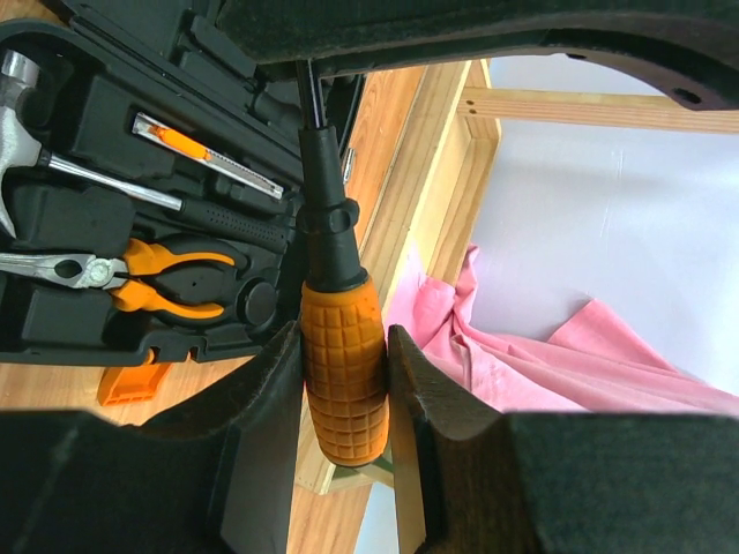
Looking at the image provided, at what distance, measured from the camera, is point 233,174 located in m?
0.29

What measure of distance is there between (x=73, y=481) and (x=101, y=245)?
221 mm

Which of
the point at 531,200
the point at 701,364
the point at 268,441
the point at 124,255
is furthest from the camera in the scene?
the point at 531,200

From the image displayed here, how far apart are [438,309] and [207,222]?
44.4 cm

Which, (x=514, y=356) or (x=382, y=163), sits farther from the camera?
(x=514, y=356)

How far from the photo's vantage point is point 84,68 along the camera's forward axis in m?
0.20

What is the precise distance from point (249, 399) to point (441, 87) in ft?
1.75

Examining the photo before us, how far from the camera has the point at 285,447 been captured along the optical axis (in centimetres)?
9.8

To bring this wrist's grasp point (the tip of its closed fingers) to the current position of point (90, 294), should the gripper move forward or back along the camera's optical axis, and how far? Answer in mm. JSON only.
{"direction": "forward", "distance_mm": 75}

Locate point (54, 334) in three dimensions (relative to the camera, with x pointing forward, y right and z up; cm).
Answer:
(21.0, -14.7, -2.8)

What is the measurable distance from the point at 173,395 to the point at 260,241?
12.7 cm

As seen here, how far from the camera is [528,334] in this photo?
0.69m

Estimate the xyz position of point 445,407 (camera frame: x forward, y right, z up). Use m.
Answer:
(0.079, 0.014, -0.024)

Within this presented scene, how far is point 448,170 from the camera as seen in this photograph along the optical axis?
0.70 metres

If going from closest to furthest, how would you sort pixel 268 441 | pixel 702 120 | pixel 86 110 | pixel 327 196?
pixel 268 441
pixel 327 196
pixel 86 110
pixel 702 120

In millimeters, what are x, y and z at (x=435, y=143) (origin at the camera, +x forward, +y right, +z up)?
(518, 80, 150)

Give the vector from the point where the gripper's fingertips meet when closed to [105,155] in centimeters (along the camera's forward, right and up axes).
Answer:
(6.6, -11.9, 7.7)

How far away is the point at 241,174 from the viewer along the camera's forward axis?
297 mm

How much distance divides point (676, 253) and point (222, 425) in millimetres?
735

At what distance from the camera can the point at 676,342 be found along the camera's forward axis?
61.4 centimetres

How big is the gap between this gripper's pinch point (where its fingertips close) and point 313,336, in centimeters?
2.5

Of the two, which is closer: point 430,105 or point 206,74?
point 206,74

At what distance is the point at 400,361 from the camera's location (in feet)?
0.35

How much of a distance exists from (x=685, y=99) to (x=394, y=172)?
424 mm

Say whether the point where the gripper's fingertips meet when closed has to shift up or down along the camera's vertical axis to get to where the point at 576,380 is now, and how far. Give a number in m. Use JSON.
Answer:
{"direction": "down", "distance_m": 0.103}

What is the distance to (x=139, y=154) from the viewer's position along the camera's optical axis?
22.9 cm

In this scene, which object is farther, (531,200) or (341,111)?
(531,200)
